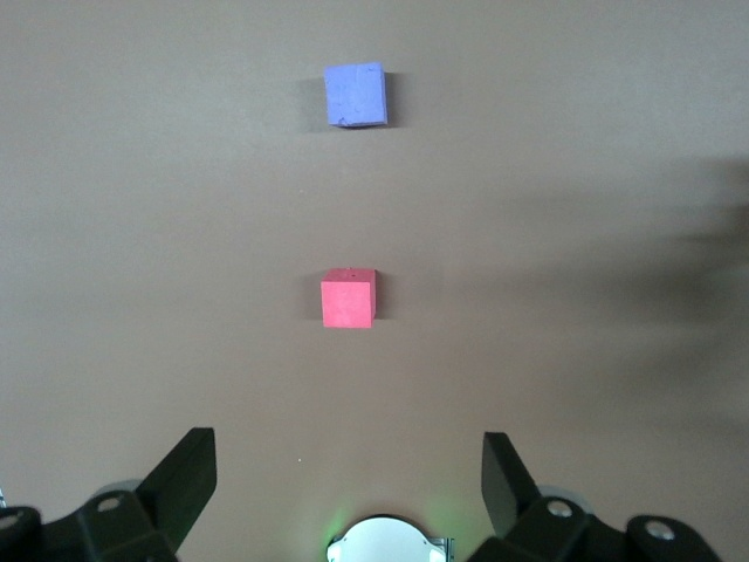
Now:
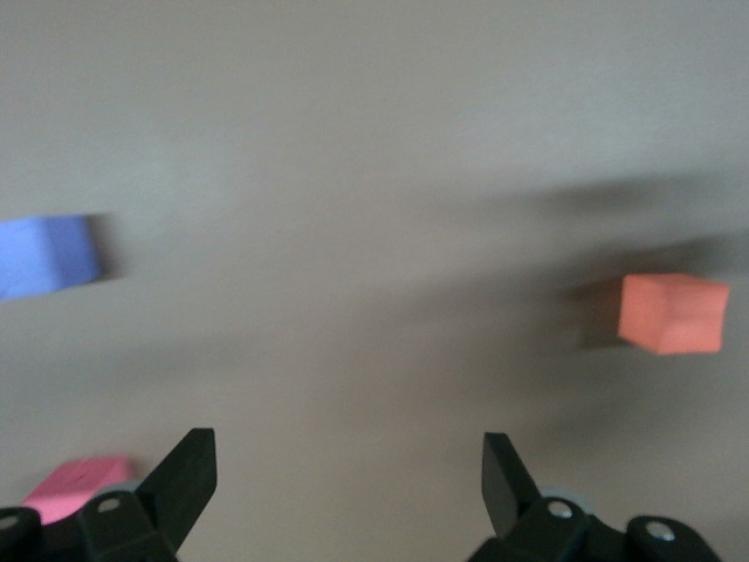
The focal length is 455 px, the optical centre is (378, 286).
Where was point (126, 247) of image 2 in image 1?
[415, 103]
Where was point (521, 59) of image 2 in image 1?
out of view
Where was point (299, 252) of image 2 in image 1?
[545, 121]
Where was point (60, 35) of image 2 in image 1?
out of view
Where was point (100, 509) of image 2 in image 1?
on the gripper
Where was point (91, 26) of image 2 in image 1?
out of view
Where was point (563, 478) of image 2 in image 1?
[717, 341]
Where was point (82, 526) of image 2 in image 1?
on the gripper
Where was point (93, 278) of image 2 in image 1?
[386, 123]
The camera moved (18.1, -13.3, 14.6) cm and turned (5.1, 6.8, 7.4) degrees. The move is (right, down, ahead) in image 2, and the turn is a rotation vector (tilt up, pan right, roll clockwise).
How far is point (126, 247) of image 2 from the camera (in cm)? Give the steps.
In image 1: (415, 103)
Lens distortion: small
Corrected for the turn = (415, 103) rotated by (-5.1, -6.8, -7.4) degrees = (340, 149)
Disparity in x = 340 - 126 = 214 px
Pixels from centre = 340 - 378 = -38 px
Depth = (focal length * move right - pixels from centre * move ahead) / disparity = (455 * 18.1 - (-38) * 14.6) / 214 = (8235.5 - (-554.8)) / 214 = 8790.3 / 214 = 41.1 cm
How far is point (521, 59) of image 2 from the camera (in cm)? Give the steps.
In image 1: out of view, so can't triangulate
Estimated depth ≈ 39.8 cm
